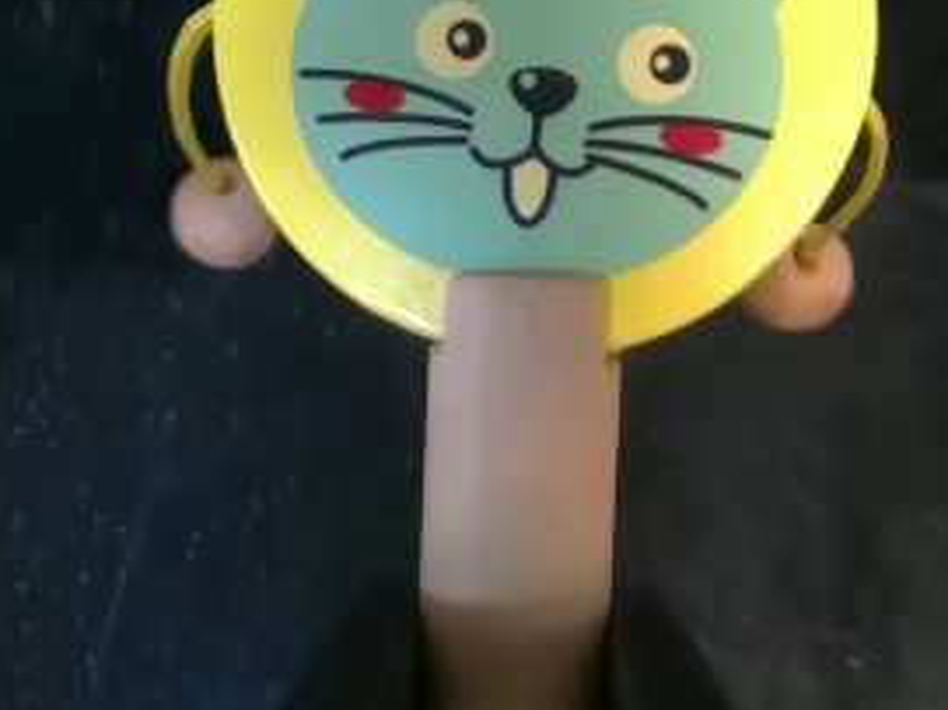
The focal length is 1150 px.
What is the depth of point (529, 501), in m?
0.090
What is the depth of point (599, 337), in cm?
9.4
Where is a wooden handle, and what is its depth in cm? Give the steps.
Pixel: (522, 417)
Edges: (420, 569), (609, 575)
Size in pixels = √((609 - 420)² + (575 - 569)²) = 189 px
Actual size ≈ 1.5 cm
Distance = focal length × actual size / size in pixels = 1150 × 1.5 / 189 = 9.1 cm
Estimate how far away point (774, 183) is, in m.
0.094
